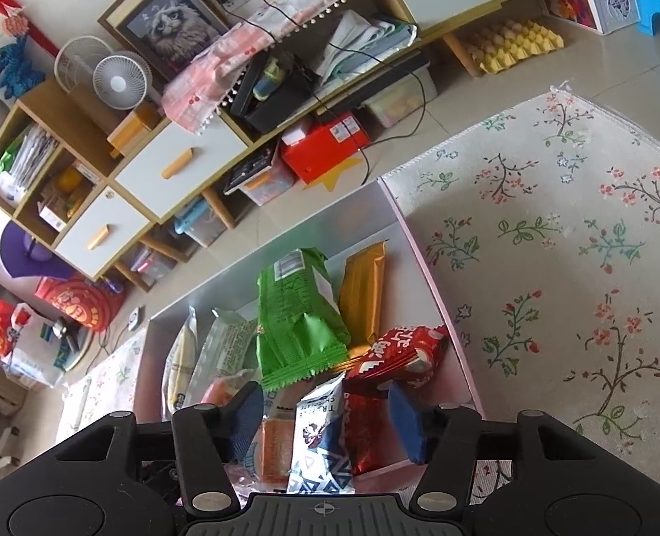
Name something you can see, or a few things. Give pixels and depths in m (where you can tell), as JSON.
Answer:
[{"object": "blue-and-white truffle packet", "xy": [320, 436], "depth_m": 0.158}, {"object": "red packet", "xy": [401, 353], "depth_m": 0.169}, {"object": "floral tablecloth", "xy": [582, 277], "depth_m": 0.187}, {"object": "box", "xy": [463, 375]}]

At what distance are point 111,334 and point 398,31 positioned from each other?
1411 mm

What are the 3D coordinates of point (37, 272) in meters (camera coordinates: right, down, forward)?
(-1.082, -0.007, 1.125)

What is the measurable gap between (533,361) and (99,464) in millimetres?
194

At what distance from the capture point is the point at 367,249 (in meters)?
0.282

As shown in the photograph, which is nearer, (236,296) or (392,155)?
(236,296)

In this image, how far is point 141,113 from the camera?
0.894 m

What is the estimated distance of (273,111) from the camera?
2.996 feet

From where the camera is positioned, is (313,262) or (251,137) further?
(251,137)

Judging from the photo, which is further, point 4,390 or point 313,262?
point 4,390

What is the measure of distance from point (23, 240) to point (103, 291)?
1.323 ft

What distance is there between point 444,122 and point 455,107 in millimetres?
65

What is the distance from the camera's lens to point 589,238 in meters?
0.197

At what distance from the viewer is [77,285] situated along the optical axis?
1.284 metres

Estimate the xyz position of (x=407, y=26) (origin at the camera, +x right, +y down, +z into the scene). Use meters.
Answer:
(0.187, -0.593, 0.792)

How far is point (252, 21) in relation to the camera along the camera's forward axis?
32.07 inches

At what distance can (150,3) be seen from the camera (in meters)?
0.846

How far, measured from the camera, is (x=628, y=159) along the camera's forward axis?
205 millimetres
